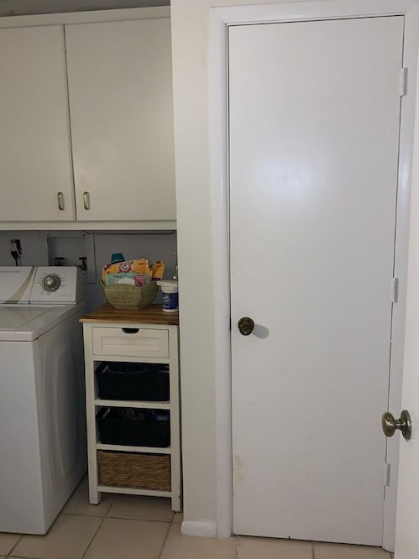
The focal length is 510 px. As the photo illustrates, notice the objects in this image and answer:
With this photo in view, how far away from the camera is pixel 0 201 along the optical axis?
2395 millimetres

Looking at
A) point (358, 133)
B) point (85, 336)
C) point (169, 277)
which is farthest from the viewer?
point (169, 277)

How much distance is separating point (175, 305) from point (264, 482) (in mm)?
809

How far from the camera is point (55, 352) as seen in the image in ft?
7.28

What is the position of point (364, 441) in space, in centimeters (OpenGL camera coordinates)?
(60, -63, -201)

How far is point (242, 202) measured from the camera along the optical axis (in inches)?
74.9

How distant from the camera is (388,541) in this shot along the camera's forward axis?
2040 mm

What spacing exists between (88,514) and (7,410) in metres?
0.62

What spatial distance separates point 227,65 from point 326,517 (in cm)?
179

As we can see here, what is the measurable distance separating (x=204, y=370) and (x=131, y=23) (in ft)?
4.92

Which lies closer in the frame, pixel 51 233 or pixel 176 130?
pixel 176 130

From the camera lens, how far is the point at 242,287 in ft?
6.44

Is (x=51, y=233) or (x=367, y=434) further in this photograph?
(x=51, y=233)

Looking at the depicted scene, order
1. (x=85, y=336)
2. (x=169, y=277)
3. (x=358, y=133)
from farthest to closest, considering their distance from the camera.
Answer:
(x=169, y=277)
(x=85, y=336)
(x=358, y=133)

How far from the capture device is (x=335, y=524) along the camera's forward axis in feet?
6.82

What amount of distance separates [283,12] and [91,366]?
5.20 ft

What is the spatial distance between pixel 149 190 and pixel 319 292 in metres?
0.90

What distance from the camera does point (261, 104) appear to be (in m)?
1.84

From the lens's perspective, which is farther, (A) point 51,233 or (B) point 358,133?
(A) point 51,233

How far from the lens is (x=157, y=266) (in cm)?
235

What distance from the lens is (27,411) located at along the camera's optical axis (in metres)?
2.06

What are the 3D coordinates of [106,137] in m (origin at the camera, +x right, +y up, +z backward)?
(-0.46, 0.63, -2.28)

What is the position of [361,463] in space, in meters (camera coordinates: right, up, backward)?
(0.59, -0.72, -2.02)
